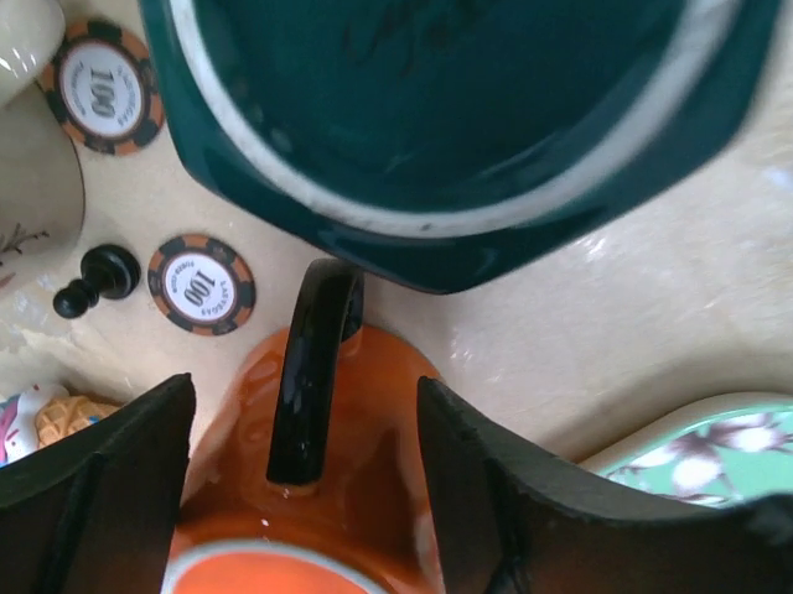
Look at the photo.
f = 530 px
Give a pixel on a black pawn, and its distance along the optical axis in cm. (94, 280), 18 centimeters
Point to the flowered green tray. (744, 452)
Give the pixel coordinates of a black handle. (310, 347)
